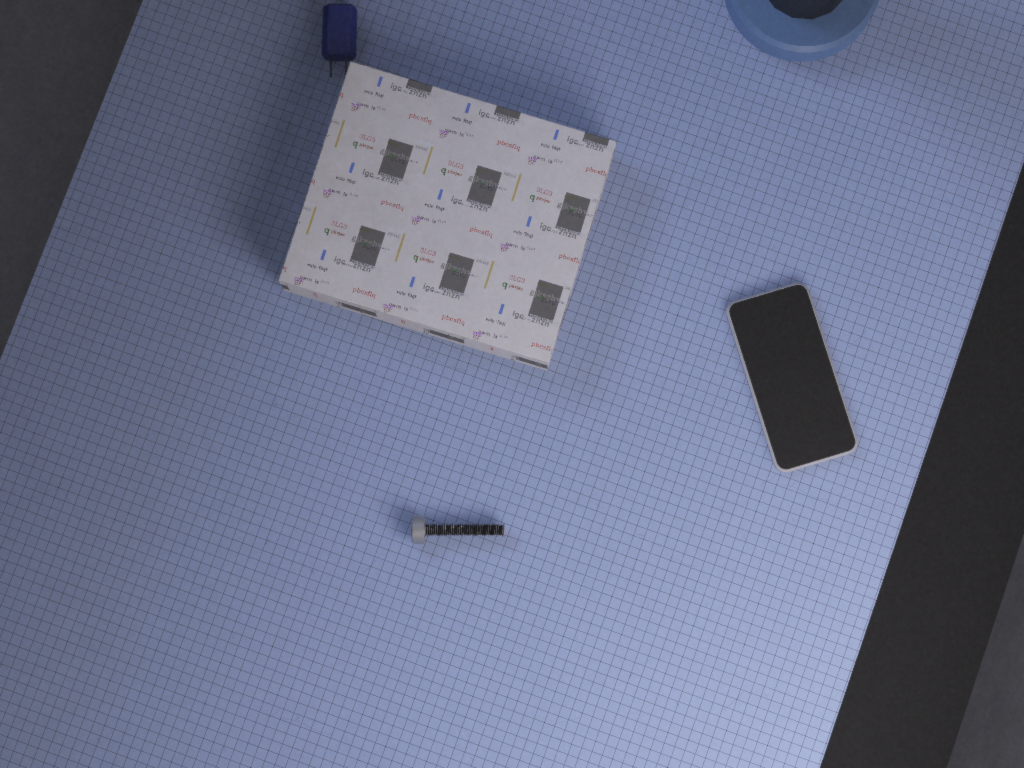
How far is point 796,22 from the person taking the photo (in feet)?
5.696

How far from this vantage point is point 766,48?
5.750 feet

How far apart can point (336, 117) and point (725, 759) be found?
23.74 inches

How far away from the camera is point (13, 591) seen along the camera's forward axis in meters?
1.709

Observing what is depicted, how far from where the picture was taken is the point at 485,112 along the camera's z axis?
5.614 feet

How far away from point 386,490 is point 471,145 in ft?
0.944

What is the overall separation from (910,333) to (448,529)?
41.2 cm

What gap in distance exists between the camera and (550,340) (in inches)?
66.41

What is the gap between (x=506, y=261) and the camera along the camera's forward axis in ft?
5.561

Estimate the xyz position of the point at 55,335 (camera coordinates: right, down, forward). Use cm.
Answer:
(-37.5, -4.0, 173.7)

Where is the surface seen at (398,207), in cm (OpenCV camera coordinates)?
(-9.1, -14.2, 170.1)

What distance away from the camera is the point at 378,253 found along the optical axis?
5.564ft

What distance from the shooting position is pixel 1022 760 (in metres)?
2.248

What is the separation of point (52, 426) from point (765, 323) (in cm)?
58.8
